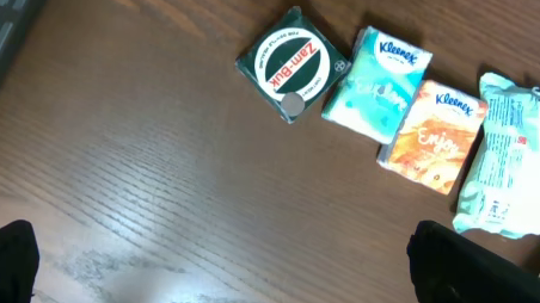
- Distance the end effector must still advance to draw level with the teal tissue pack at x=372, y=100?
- Close to 183 millimetres.
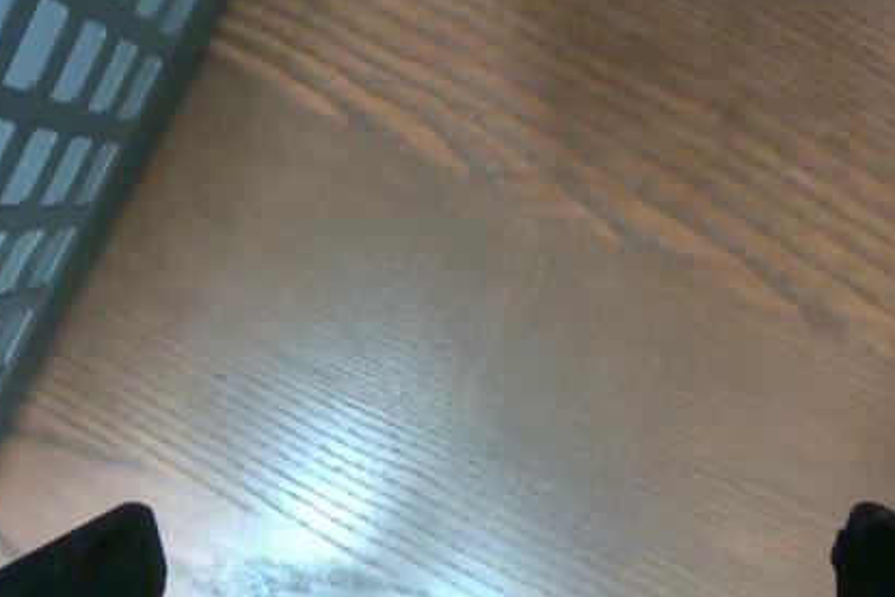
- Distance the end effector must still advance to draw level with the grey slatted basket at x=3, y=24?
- Close to 118 millimetres.
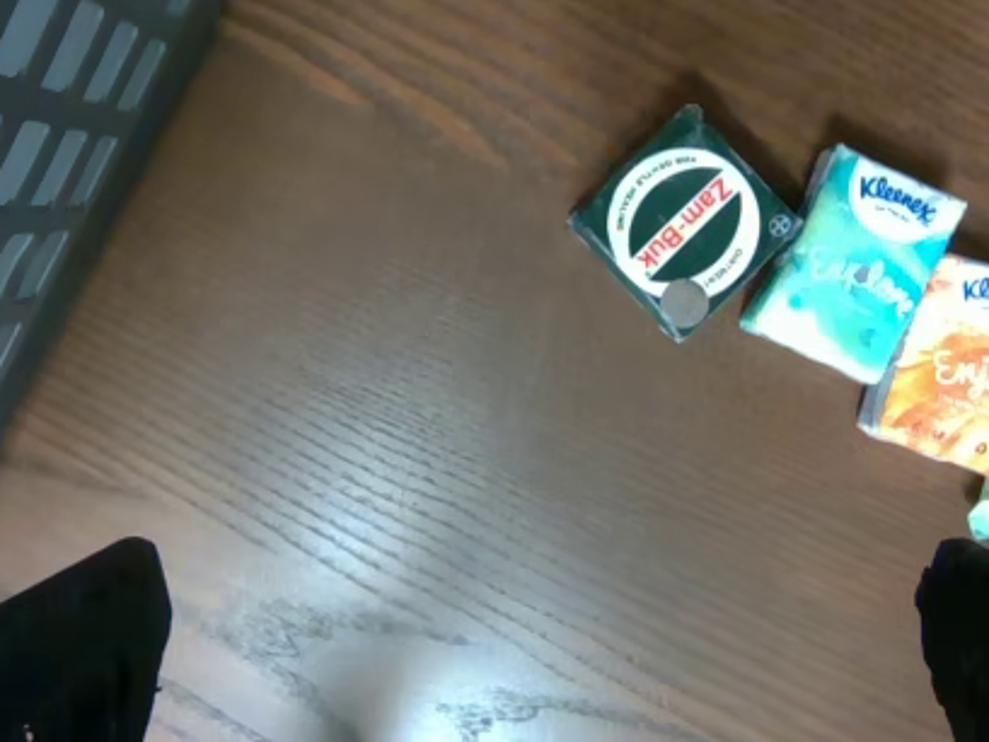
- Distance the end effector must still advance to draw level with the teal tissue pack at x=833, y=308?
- Close to 182 millimetres.
